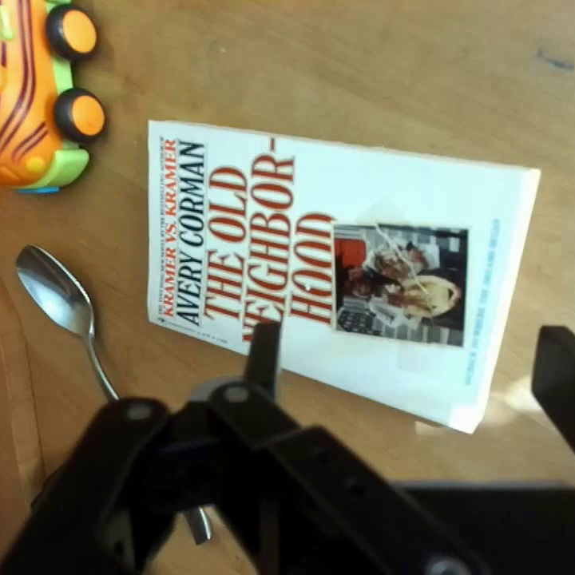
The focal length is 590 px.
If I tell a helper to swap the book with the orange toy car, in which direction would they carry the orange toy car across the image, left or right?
Right.
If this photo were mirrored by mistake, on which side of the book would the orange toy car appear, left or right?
Right.
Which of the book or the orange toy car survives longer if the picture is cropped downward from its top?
The book.
